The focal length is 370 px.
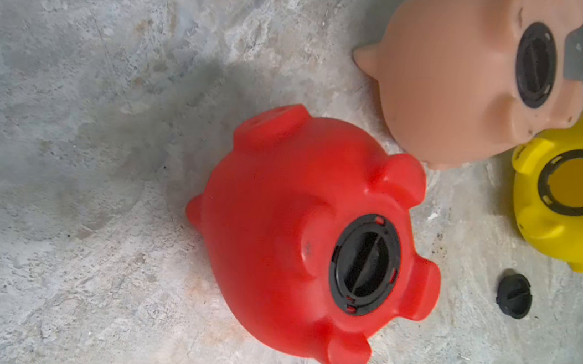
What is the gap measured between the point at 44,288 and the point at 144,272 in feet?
0.179

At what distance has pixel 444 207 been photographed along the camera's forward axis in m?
0.337

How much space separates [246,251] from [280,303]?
25 mm

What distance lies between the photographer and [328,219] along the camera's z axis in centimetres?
14.7

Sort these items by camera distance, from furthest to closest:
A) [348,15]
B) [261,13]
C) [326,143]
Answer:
[348,15] > [261,13] > [326,143]

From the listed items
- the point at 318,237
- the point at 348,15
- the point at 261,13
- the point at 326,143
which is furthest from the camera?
the point at 348,15

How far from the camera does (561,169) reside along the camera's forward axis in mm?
331

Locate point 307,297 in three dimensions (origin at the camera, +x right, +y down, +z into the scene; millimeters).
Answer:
(6, 45, 152)

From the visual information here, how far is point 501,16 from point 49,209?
0.258 meters

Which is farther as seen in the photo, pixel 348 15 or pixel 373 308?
pixel 348 15

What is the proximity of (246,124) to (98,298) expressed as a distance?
122 millimetres

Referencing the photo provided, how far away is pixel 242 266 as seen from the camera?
15.8 centimetres

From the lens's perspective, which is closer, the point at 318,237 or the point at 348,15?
the point at 318,237

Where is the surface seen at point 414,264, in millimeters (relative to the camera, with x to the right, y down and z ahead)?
(58, 39, 188)

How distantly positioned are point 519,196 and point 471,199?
0.121 feet

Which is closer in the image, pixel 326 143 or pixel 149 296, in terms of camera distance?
pixel 326 143

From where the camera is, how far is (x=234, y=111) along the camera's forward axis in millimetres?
253

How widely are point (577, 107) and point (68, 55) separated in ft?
1.001

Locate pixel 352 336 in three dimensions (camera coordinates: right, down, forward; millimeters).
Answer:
(26, 65, 163)

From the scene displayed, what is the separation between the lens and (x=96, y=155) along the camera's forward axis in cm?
20.3

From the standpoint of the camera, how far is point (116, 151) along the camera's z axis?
0.210m

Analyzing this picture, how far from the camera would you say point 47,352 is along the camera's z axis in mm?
173

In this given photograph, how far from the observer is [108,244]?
0.198 metres
